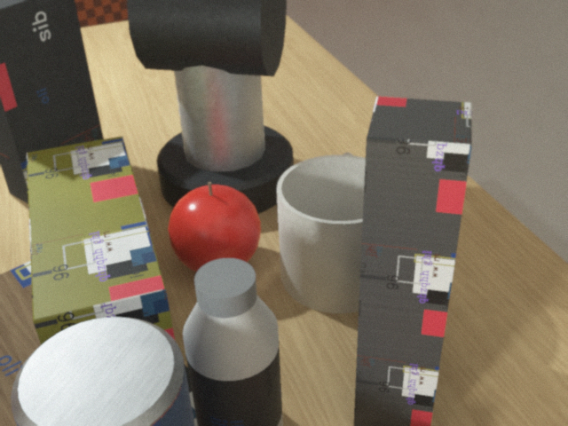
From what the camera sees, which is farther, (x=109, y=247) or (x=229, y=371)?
(x=109, y=247)

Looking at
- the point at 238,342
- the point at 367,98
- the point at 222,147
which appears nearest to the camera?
the point at 238,342

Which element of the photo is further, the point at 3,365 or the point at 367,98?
the point at 367,98

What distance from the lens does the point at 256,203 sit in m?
0.57

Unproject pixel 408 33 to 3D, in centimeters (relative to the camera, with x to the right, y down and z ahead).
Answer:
(51.0, -73.5, 279.0)

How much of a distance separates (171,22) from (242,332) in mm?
257

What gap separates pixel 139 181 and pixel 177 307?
178mm

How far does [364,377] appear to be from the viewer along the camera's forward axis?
1.221ft

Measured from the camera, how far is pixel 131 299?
0.40 m

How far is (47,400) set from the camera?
0.28 m

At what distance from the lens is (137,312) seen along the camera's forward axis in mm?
405

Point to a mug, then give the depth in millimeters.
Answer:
(320, 243), 444 millimeters

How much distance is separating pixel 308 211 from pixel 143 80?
0.38 metres

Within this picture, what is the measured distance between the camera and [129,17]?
495 millimetres

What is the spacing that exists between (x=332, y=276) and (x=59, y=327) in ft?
0.58

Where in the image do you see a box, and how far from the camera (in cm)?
(408, 254), 31.7 cm

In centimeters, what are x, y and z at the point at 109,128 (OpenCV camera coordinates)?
(-18.2, -8.9, 71.2)

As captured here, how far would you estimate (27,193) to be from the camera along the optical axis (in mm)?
590

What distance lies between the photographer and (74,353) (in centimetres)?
30.4
